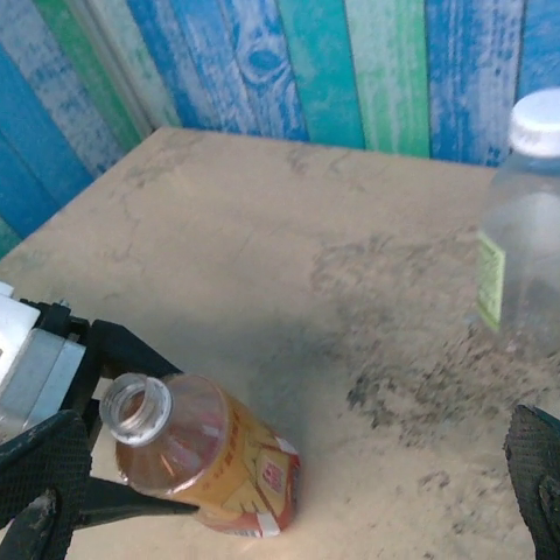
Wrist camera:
left or right from the fingertips to the white cap at x=553, y=121 - right
Cam-frame fingertip up/down to face the white cap at x=553, y=121 - up
the white cap at x=553, y=121 forward offset from the fingertips along the tool axis - 17 centimeters
